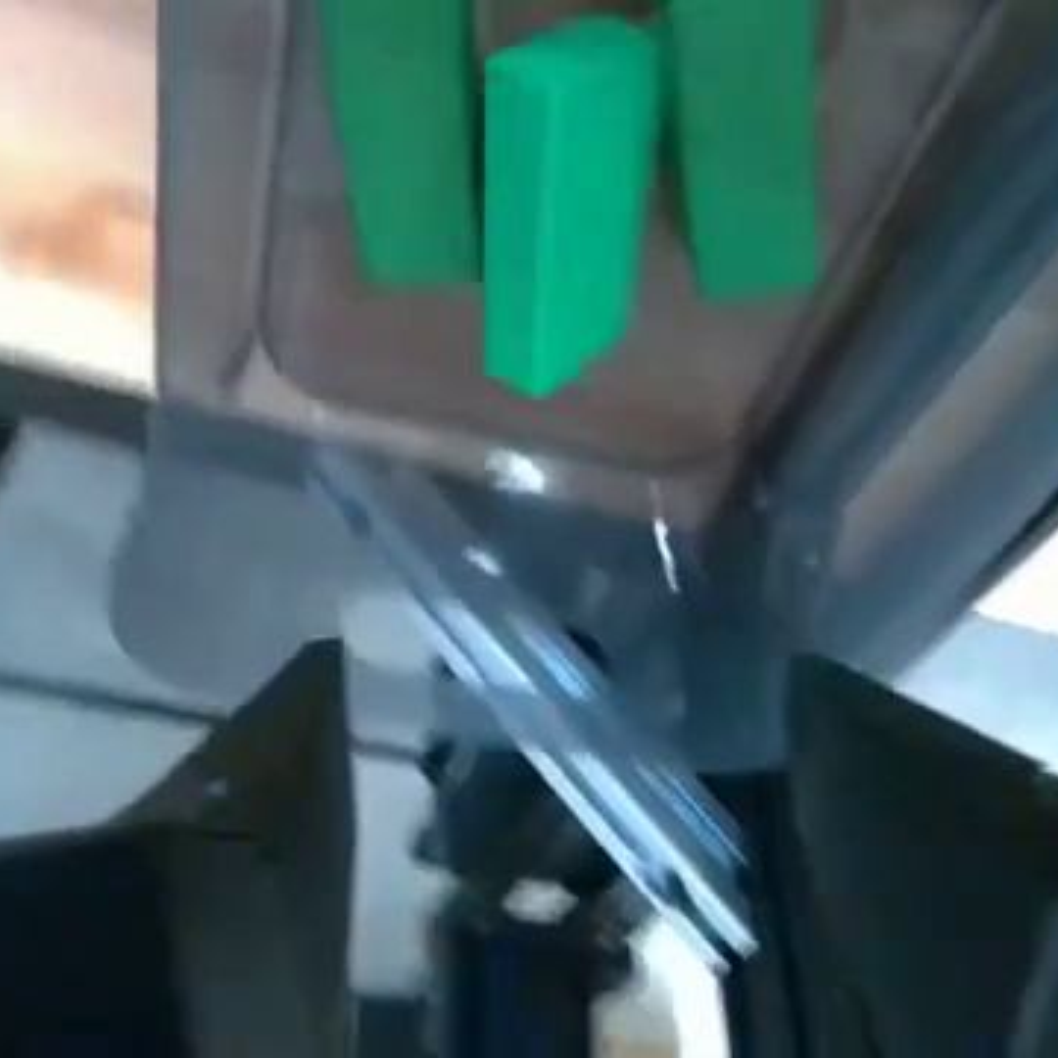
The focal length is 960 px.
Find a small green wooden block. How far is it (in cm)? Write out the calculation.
Position in the image: (745, 72)
Opposite edges: (679, 150), (814, 148)
Apparent span = √((814 − 679)² + (150 − 148)²) = 135 px
Actual span ≈ 2.7 cm
Depth = focal length × actual span ÷ apparent span = 960 × 2.7 ÷ 135 = 19.2 cm
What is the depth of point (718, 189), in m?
0.193
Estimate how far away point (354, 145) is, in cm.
18.3
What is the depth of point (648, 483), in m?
0.255
